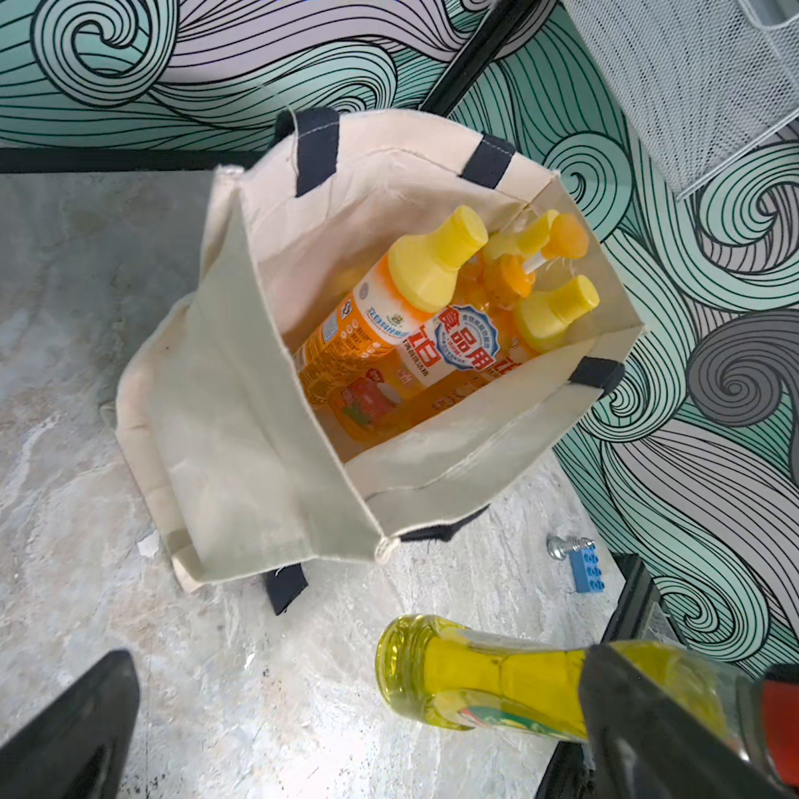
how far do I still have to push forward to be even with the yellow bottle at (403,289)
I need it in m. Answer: ~0.245 m.
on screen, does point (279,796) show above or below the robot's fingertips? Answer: Below.
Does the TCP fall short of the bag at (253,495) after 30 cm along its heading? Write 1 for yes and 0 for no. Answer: 0
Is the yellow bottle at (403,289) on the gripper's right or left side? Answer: Right.
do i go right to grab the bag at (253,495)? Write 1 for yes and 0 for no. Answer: 0
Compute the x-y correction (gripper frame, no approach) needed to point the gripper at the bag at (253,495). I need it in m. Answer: 0.054 m left, 0.055 m down.
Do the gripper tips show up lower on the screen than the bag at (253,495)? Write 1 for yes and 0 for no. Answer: 1.
